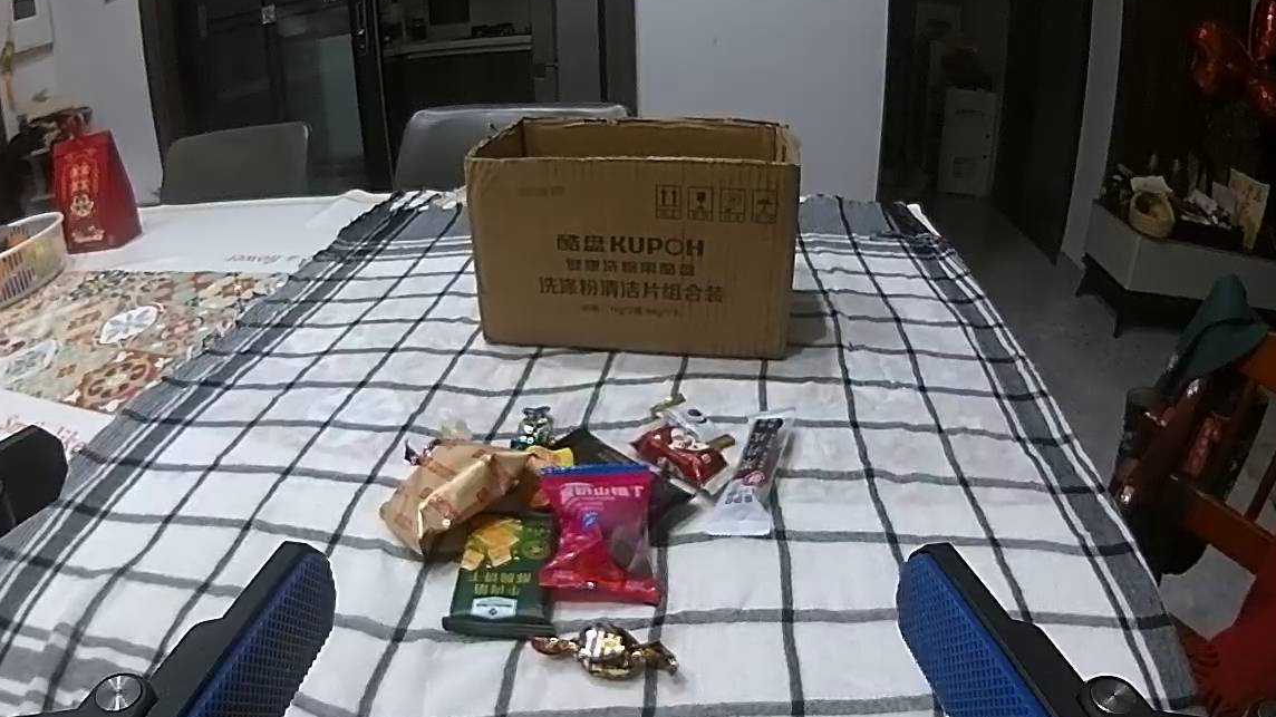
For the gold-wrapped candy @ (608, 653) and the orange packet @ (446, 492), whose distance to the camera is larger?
The orange packet.
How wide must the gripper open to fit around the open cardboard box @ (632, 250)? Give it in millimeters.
234 mm.
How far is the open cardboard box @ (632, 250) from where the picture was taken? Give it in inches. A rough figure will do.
19 in.
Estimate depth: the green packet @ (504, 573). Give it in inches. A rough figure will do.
12 in.
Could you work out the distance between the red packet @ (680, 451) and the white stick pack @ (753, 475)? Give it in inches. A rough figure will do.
2 in.
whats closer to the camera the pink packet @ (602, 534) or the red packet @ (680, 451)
The pink packet.
